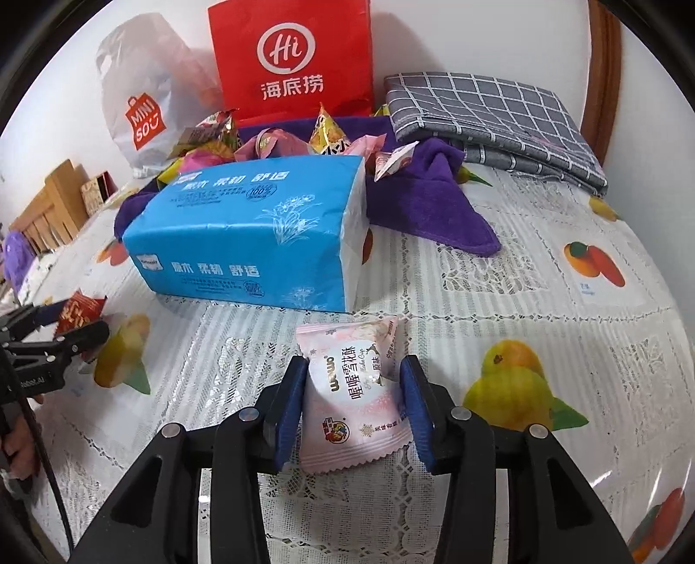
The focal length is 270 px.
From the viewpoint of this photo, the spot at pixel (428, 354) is 13 cm away.
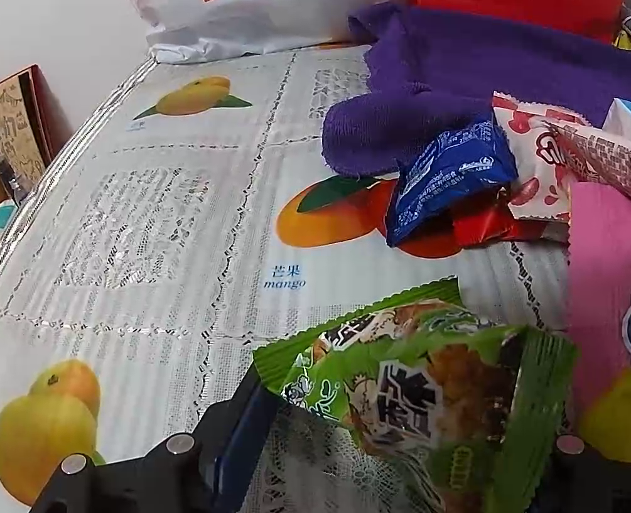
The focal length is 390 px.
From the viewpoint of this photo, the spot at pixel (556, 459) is 6 cm away.
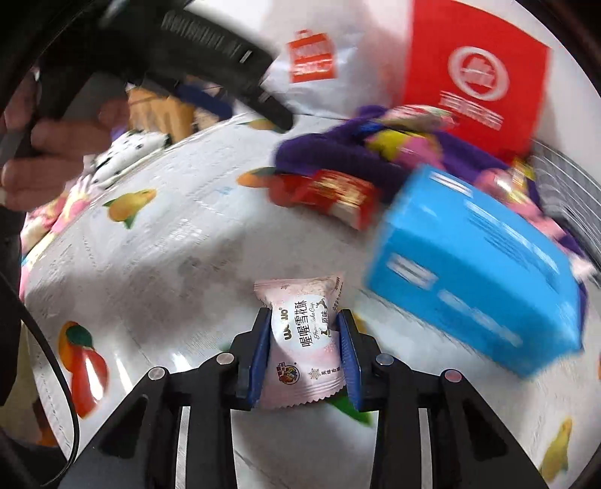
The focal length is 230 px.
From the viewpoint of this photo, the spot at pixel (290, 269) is 16 cm away.
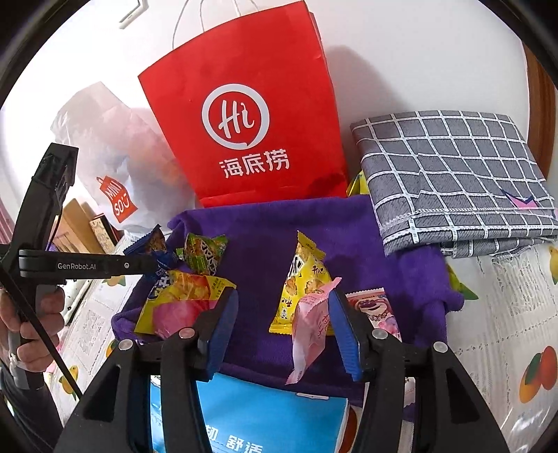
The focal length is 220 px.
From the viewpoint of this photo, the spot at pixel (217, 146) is 25 cm away.
